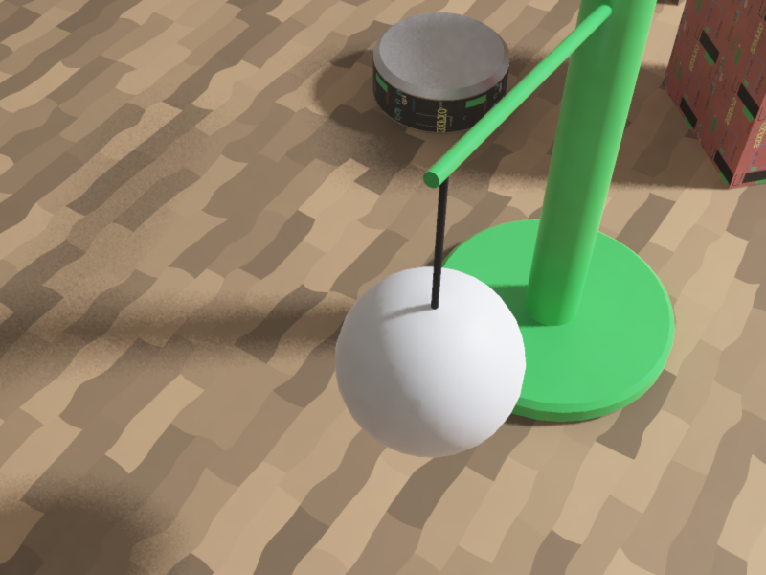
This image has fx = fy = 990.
the can near [439, 72] distance from the ball near [430, 362] ... 32 centimetres
the can near [439, 72]/the ball near [430, 362] farther from lens ... the can
the point at [737, 51] behind the point at [349, 527] (depth) ... 10 centimetres
